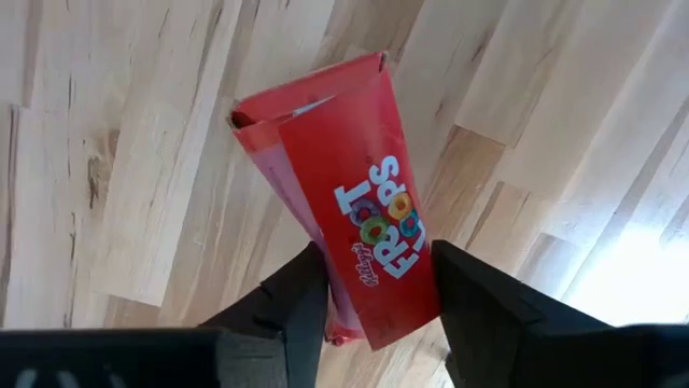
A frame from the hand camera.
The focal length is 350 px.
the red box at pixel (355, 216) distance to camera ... 8.6 cm
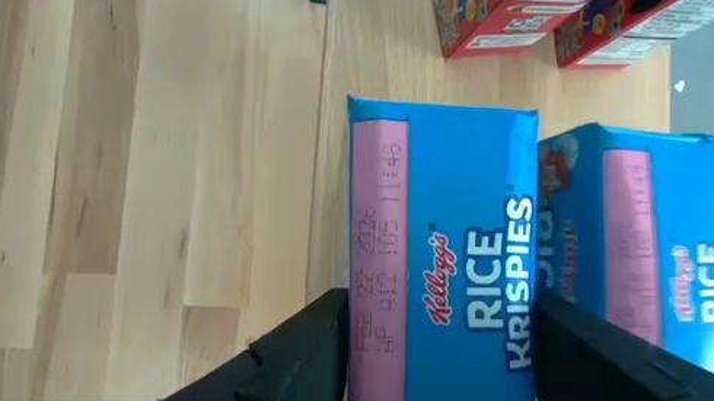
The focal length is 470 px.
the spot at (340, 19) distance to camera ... 22.8 cm
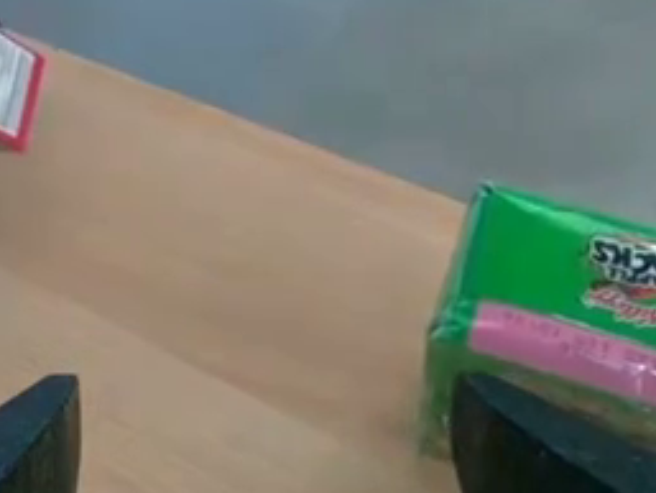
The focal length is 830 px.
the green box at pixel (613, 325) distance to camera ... 18.3 cm
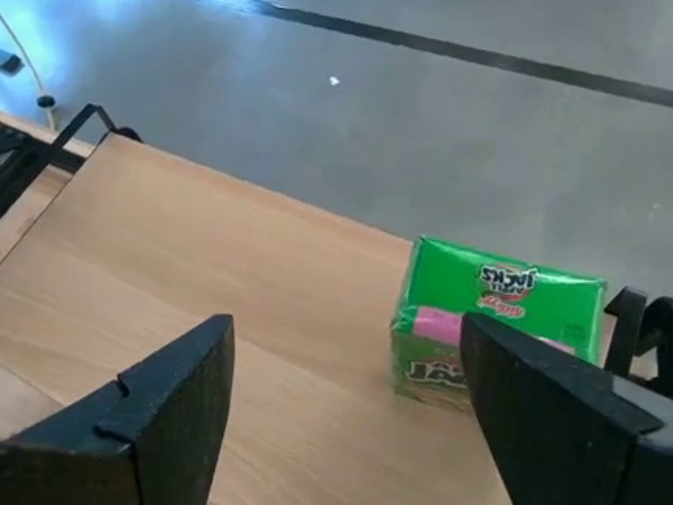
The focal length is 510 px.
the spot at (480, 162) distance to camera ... 161.0 cm
